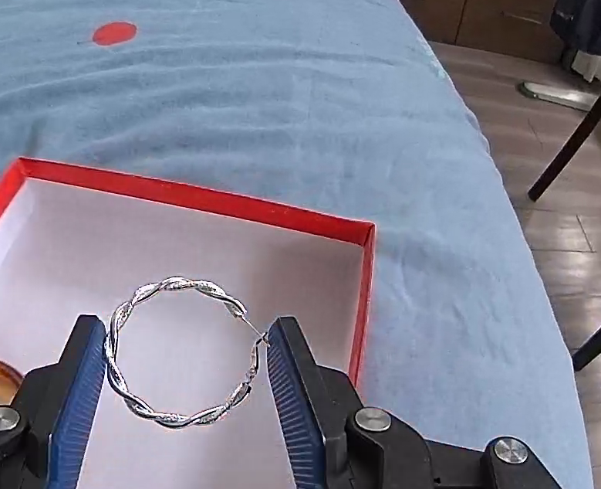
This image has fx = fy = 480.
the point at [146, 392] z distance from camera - 8.2in.
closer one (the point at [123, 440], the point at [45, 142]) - The point at [123, 440].
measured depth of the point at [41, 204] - 10.0in.
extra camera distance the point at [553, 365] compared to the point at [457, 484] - 7.2in.
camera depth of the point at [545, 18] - 55.8in.
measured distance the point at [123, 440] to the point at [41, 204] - 6.0in.
